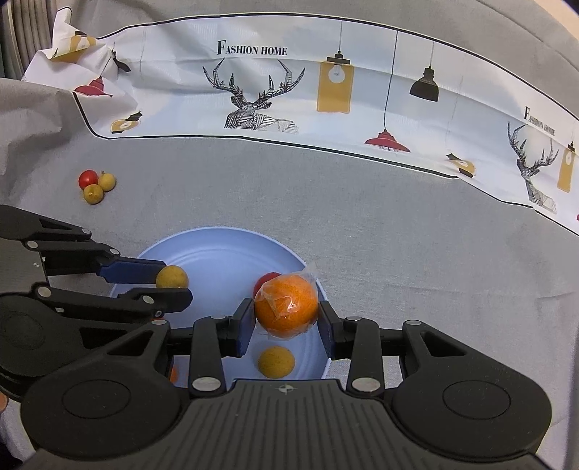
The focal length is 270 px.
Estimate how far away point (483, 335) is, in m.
0.226
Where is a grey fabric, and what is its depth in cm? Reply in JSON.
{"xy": [398, 243], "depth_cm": 29.6}
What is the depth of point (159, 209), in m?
0.303
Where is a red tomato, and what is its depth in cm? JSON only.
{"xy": [89, 176], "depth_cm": 30.2}
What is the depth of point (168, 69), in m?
0.414
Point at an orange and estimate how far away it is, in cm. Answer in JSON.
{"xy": [292, 296], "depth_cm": 12.9}
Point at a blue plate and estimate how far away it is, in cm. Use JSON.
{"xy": [224, 261], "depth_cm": 26.1}
